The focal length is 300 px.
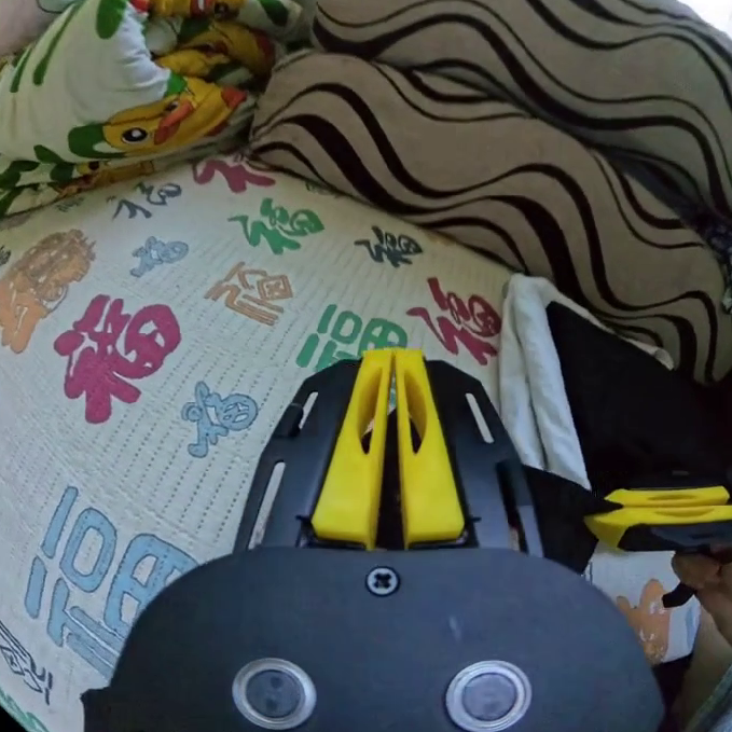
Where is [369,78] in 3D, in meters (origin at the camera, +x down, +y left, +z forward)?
(-0.452, 0.006, 0.344)

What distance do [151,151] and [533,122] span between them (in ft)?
2.034

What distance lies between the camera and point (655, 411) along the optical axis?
0.268 metres

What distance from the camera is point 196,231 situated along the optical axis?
0.359 meters

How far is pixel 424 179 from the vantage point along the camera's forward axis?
16.32 inches

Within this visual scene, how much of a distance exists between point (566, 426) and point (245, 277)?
380mm

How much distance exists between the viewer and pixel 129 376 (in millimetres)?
242

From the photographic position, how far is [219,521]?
20.4 centimetres

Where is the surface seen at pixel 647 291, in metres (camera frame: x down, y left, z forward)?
(-0.126, -0.504, 0.384)

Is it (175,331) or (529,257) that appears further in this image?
(529,257)

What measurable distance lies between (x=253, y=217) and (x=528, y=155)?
1.399ft

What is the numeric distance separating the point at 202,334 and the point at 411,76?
18.90 inches

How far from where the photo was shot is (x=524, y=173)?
1.182ft

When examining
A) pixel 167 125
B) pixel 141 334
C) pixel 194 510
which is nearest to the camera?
pixel 194 510

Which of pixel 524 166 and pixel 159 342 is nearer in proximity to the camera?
pixel 159 342

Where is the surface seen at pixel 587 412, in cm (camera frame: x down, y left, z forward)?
(4.9, -21.5, 24.7)

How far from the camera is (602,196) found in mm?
337

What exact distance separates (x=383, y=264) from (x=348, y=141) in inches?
8.92

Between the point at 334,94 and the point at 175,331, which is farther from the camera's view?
the point at 334,94

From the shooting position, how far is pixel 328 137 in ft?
1.346

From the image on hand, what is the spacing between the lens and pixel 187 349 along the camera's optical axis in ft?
0.892

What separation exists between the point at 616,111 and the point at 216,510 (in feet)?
2.319

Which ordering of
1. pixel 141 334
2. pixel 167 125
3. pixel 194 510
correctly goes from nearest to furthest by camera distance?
pixel 194 510 < pixel 141 334 < pixel 167 125
